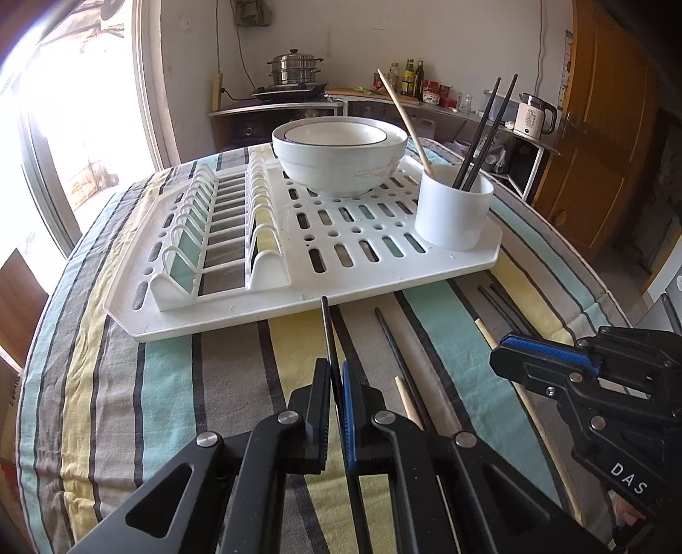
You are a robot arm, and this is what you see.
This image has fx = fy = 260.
[request] Compared with the surface at (174, 353), is the surface at (252, 90) closer to the camera?
[reply] no
[request] Compared with the surface at (549, 239), is the surface at (556, 313) closer to the camera?
[reply] yes
[request] Compared with the surface at (385, 215), is the surface at (426, 418) closer to the camera?
[reply] yes
[request] camera to the surface at (446, 206) distance pls
Round it. Write numbers in words.
[reply] nineteen centimetres
